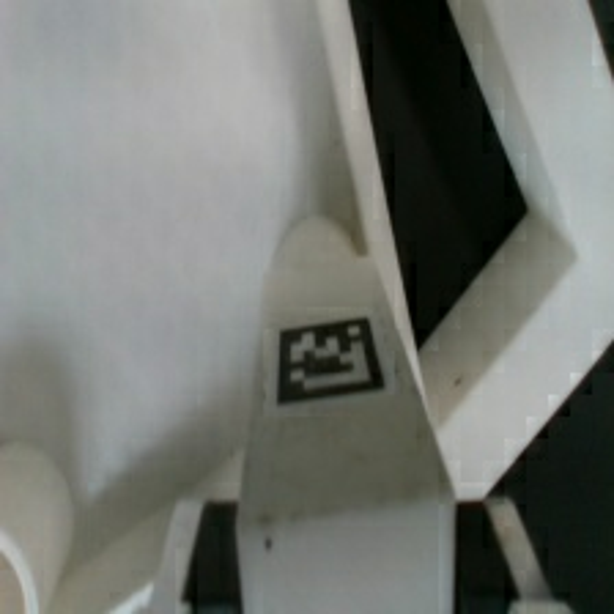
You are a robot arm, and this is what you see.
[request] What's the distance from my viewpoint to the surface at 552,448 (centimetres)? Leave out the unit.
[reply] 16.7
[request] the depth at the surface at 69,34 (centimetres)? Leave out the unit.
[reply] 13.3
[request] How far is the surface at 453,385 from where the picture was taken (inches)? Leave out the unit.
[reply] 5.3
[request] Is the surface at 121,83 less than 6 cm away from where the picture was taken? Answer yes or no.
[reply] No.
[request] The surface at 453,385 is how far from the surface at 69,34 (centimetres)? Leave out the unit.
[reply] 13.3
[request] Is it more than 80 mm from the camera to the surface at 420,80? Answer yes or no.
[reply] Yes.
